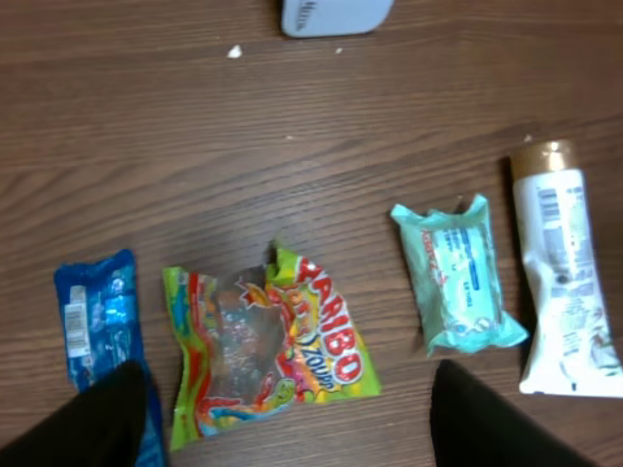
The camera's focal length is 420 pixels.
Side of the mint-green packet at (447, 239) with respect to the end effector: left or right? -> Easy: right.
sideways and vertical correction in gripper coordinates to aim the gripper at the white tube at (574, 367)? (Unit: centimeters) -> Shift 23.4 cm right and 17.1 cm down.
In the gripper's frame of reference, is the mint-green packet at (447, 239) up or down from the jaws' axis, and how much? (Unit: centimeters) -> You'd move 7.1 cm down.
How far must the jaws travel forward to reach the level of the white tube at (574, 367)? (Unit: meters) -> Approx. 0.183 m.
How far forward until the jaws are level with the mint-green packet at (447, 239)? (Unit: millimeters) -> Around 214 mm to go.
